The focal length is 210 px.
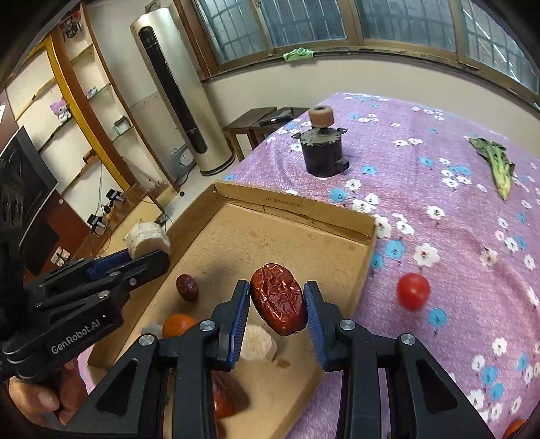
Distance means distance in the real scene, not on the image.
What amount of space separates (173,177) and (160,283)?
1.97 metres

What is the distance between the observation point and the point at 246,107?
1.52m

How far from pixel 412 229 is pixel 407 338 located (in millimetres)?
151

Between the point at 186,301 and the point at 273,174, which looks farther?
the point at 273,174

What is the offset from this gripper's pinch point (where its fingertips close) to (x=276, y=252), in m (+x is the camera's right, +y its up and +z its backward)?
(0.000, 0.017, -0.085)

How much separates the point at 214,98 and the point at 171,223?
1.22 meters

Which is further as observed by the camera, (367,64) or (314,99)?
(314,99)

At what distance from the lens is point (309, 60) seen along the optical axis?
93.3 cm

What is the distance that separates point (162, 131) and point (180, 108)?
384 mm

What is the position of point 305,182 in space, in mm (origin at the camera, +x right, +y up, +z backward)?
(40, 67, -272)

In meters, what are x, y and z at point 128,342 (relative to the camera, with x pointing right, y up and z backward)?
(-0.177, -0.132, -0.178)

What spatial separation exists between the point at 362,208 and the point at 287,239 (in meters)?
0.09

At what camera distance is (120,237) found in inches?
50.98

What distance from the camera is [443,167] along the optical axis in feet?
0.76

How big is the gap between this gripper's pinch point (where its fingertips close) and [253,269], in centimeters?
8.1

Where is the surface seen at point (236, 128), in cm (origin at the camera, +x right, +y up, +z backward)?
(-26.5, 71.6, -127.9)

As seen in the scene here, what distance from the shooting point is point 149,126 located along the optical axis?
1.45m

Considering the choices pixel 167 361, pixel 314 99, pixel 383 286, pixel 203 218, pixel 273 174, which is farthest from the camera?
pixel 314 99

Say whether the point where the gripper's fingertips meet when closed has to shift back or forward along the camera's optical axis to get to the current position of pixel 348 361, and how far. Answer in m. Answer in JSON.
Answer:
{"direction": "back", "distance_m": 0.069}

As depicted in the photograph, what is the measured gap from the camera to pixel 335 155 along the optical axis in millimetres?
254

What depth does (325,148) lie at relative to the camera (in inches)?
9.67

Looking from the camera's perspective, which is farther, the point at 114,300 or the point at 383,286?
the point at 383,286

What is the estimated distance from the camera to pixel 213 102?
1.65 m

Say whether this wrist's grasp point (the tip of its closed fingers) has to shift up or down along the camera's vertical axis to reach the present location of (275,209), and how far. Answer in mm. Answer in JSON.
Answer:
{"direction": "up", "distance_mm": 63}

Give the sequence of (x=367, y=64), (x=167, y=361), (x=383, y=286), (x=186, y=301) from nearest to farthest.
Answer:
(x=167, y=361)
(x=383, y=286)
(x=186, y=301)
(x=367, y=64)

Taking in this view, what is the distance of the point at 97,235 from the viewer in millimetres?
1248

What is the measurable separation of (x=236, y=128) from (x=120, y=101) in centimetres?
104.9
